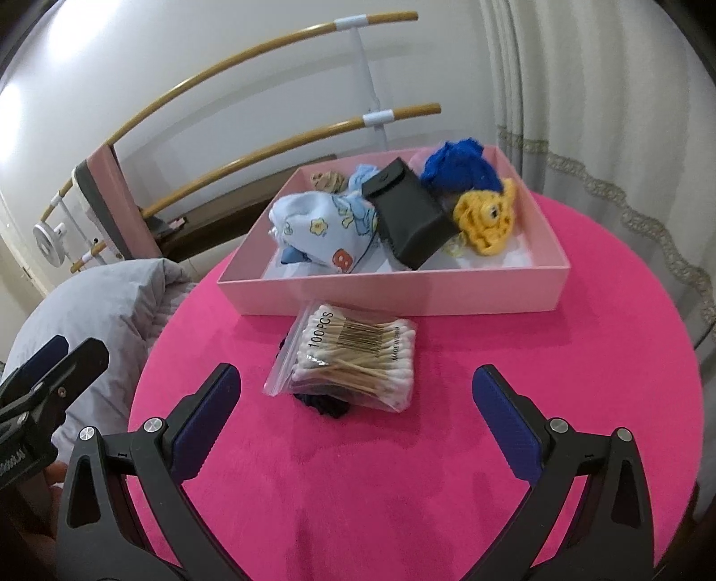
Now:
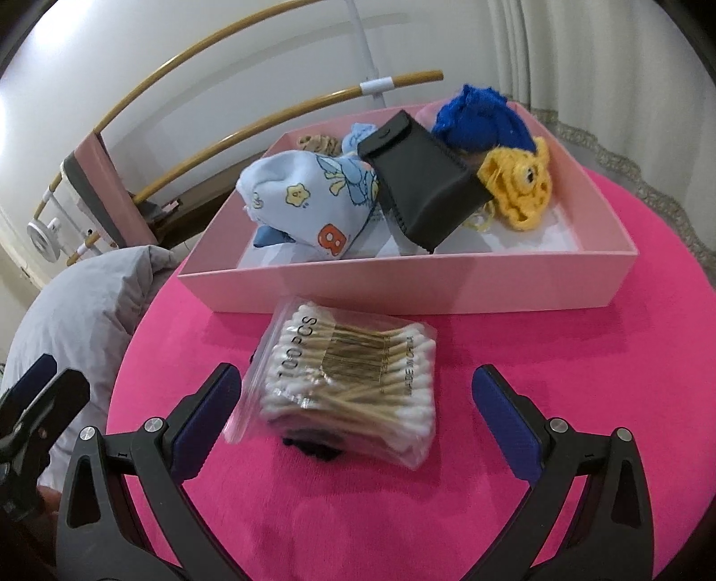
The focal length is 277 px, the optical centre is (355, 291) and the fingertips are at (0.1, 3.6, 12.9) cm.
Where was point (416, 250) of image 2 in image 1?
[404, 269]
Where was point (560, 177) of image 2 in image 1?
[523, 211]
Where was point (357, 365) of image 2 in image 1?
[363, 341]
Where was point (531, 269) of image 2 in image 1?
[490, 281]
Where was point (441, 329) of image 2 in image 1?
[421, 324]
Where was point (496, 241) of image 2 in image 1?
[467, 263]
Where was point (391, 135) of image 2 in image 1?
[388, 179]
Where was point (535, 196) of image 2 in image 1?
[499, 228]
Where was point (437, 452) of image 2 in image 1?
[417, 408]
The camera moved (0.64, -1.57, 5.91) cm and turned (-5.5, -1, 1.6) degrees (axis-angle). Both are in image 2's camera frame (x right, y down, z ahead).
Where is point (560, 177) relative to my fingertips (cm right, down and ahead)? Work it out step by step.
In image 1: (523, 211)
Lens distortion: too large to triangulate
Depth: about 16.4 cm
Right of the camera: about 16.5 cm
Down from the camera: about -9.3 cm
From the fingertips = (right, down, depth) - fingertips = (16.5, -9.3, 16.4) - (0.1, 3.6, 12.9) = (16.4, -12.9, 3.5) cm
Between the fingers? no
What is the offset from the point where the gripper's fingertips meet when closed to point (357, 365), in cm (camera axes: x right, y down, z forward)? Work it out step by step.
In image 1: (363, 341)
Lens distortion: small
Without the rotation = (363, 341) rotated by (5.5, 1, -1.6) degrees = (369, 314)
Disparity in y = 314 - 365 = -51 px
Pixels from centre = 314 - 291 = 23 px
Depth = (focal length * move down - pixels from centre * move ahead) / disparity = (277 * (-1.57) - 23 * 5.91) / (-51) = (-434.89 - 135.93) / (-51) = -570.82 / (-51) = 11.2 cm
Right of the camera = (x - centre x) * depth / focal length = (357 - 355) * 11.2 / 277 = 0.1 cm
Down from the camera = (y - centre y) * depth / focal length = (365 - 291) * 11.2 / 277 = 3.0 cm
From the fingertips = (right, down, depth) - fingertips = (0.1, 3.0, 11.2) - (0.1, 3.6, 12.9) = (0.0, -0.6, -1.7) cm
Between the fingers? maybe
